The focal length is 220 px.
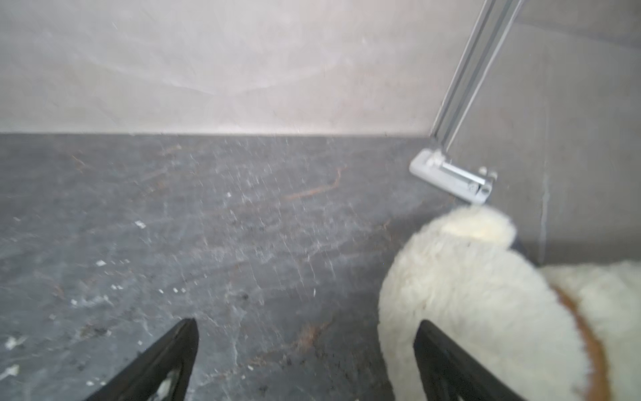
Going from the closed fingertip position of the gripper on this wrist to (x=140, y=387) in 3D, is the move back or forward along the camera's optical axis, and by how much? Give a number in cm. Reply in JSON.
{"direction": "back", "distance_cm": 3.4}

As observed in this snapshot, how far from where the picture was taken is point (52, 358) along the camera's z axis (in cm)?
17.8

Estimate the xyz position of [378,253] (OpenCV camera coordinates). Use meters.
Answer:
(0.074, 0.056, 0.254)

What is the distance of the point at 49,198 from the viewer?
293 millimetres

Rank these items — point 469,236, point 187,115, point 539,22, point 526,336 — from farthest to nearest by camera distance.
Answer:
point 187,115, point 539,22, point 469,236, point 526,336

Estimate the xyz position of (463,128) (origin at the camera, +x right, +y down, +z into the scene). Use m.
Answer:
(0.294, -0.131, 0.437)

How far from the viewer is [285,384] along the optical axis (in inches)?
6.72

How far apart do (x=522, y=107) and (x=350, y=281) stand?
355 millimetres

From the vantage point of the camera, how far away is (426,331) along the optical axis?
9.0 centimetres

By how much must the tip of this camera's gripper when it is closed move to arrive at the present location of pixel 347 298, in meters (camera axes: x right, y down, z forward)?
(0.032, 0.038, 0.122)

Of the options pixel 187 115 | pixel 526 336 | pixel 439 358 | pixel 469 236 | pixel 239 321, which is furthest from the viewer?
pixel 187 115

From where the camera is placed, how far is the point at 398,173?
1.176 feet

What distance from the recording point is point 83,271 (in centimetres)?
22.7

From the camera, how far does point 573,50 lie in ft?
0.897

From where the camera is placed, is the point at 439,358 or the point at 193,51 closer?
the point at 439,358

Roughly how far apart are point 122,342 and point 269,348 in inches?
4.82

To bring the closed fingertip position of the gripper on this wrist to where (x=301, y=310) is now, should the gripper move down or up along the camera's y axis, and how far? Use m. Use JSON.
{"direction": "down", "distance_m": 0.045}

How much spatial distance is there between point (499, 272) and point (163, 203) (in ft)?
1.136

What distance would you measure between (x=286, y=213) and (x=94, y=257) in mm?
210

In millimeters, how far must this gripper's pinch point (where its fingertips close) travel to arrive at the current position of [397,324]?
67

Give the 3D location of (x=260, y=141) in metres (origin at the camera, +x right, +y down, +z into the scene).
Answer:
(-0.095, -0.100, 0.409)

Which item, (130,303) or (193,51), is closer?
(130,303)

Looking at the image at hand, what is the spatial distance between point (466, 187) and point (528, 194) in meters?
0.097

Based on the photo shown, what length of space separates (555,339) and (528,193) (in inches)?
11.95

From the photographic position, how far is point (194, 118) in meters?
0.439

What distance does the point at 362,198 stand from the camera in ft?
1.029
